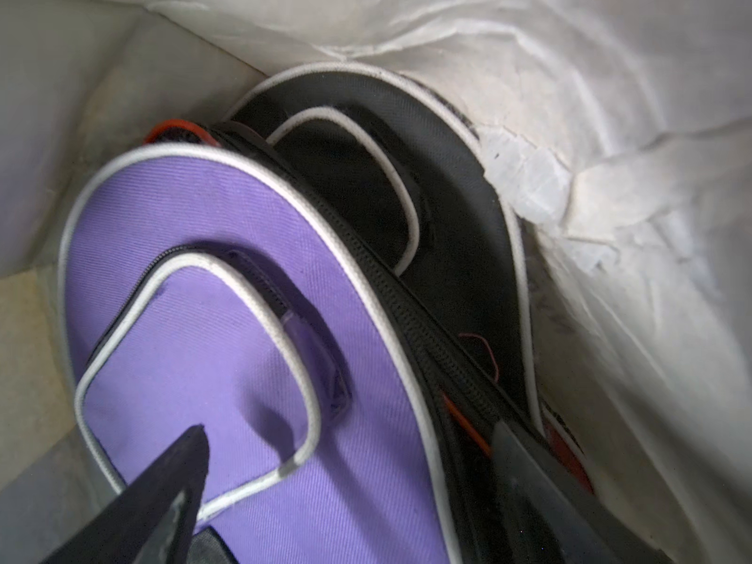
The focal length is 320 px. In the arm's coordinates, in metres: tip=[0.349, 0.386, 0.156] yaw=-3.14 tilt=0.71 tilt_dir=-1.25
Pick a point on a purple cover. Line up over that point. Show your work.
Purple cover: pixel (195, 367)
Spot straight below the gripper: (346, 442)
Error right in the picture ≈ -0.060 m
Error up in the picture ≈ 0.020 m
Picture right, in the arm's axes = (cos(yaw), sin(yaw)) = (cos(-3.14), sin(-3.14)) = (-1.000, -0.002)
Picture up, in the arm's axes = (-sin(yaw), cos(yaw)) = (0.002, -1.000)
Move = error right * picture right + error up * picture up = -0.060 * (-1.000, -0.002) + 0.020 * (0.002, -1.000) = (0.060, -0.020) m
Target = tip + move = (0.349, 0.386) + (0.060, -0.020) = (0.409, 0.366) m
Distance to move = sqrt(0.060^2 + (-0.020)^2) = 0.063 m
Lined up to begin with (within 0.02 m)? 0.063 >= 0.02, so no
